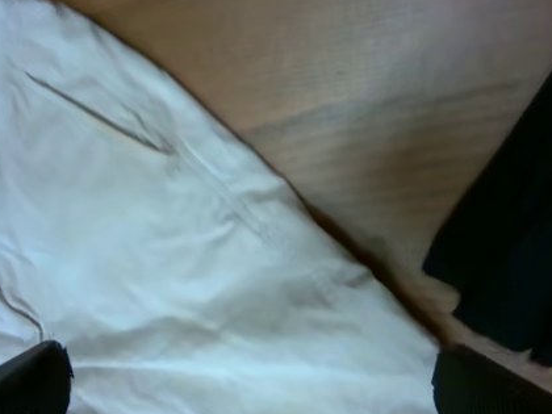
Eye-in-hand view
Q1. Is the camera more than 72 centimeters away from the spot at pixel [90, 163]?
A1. nope

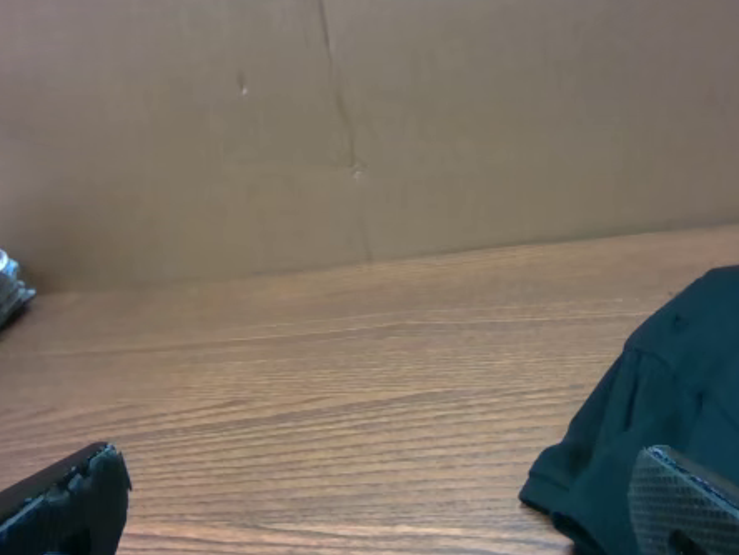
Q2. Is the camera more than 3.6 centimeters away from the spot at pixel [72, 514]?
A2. yep

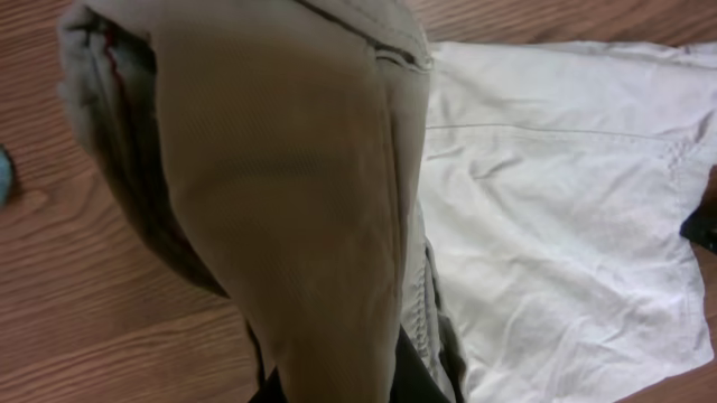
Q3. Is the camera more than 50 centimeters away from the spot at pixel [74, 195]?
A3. nope

